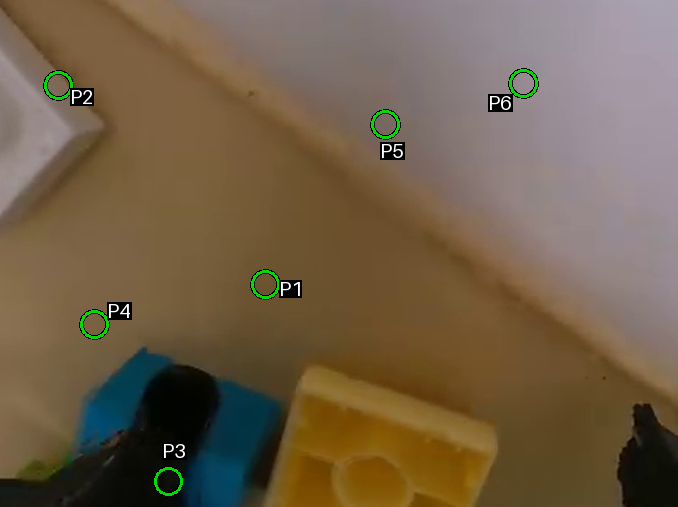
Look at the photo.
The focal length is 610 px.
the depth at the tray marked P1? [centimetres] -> 11.8
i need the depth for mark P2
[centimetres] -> 10.7
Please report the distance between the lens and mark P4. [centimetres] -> 13.1
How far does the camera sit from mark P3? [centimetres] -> 10.1
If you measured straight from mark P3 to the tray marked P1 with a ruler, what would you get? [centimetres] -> 3.8
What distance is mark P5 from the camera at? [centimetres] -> 10.3
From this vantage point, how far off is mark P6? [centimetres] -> 9.6
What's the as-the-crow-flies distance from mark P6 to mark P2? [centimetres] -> 7.9
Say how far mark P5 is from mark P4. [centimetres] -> 7.4
